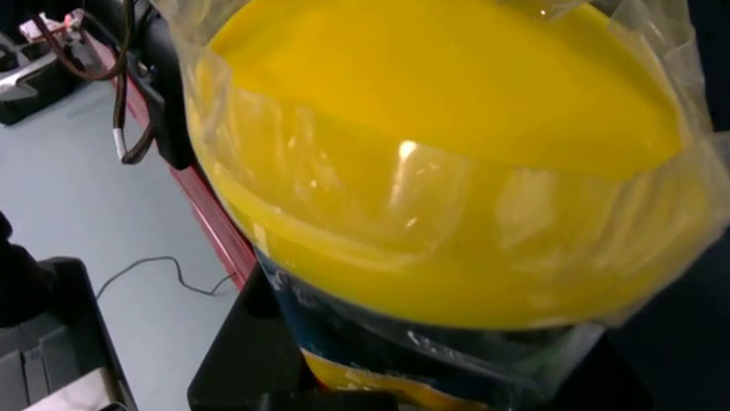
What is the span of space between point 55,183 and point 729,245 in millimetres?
2359

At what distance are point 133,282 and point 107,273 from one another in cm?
13.7

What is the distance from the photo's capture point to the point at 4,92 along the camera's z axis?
7.481 feet

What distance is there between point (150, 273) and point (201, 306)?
0.904 feet

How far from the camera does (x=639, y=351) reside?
262 mm

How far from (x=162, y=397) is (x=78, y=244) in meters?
0.812

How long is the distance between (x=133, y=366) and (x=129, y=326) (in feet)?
0.503

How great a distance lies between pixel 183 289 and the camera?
145.1cm

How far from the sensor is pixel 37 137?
2247 millimetres

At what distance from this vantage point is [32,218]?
184.2 cm

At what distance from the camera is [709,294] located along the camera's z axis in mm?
274

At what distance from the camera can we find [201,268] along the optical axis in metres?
1.487

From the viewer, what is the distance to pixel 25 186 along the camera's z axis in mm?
1994

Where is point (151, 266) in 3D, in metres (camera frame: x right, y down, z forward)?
(-0.765, 0.220, 1.536)

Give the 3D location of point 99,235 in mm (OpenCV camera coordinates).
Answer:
(-1053, 118, 1689)

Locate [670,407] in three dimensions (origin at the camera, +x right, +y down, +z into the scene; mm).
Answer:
(166, 110, 237)

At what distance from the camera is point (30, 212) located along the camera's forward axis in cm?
186.9
